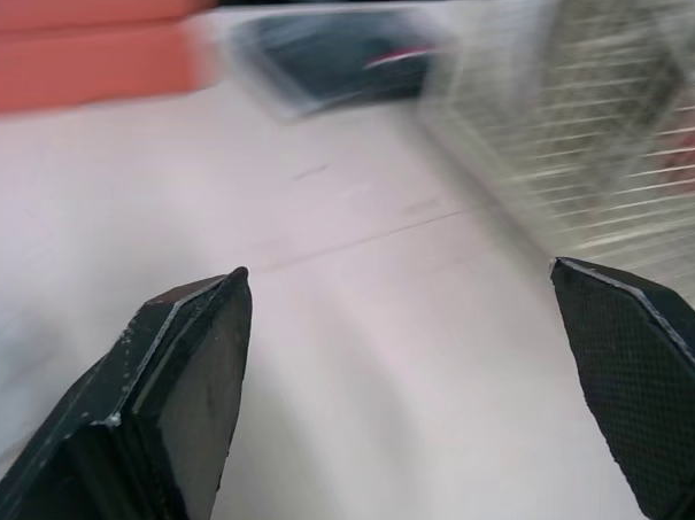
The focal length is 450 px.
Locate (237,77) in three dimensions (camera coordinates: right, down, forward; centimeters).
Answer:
(-9.1, -15.2, 37.1)

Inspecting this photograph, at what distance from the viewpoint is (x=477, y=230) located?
0.926ft

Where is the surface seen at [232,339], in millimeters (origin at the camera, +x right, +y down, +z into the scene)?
(-21, 15, 85)

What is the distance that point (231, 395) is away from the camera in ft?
0.272

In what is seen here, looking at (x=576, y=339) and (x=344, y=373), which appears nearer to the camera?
(x=576, y=339)

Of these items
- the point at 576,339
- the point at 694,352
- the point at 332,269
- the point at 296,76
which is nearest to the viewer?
the point at 694,352

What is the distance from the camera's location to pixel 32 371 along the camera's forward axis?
0.188 meters

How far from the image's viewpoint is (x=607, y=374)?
0.078 metres

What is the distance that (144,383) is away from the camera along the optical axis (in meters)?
0.059

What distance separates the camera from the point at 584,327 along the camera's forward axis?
0.281 feet

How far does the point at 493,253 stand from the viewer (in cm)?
27.0

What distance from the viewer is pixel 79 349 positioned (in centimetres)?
19.8

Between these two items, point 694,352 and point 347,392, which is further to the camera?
point 347,392

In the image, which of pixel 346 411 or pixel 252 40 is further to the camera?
pixel 252 40

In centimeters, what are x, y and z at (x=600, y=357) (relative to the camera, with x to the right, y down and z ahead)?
(4.6, 1.8, 8.0)

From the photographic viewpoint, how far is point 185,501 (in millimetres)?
63

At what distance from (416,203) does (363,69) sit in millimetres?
161

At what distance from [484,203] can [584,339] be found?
0.222 metres

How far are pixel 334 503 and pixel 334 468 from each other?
0.013 m

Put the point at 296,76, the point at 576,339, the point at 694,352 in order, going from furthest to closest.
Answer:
the point at 296,76, the point at 576,339, the point at 694,352

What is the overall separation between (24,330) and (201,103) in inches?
8.31

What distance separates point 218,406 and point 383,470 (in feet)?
0.410

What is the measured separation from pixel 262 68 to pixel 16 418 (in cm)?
31.0
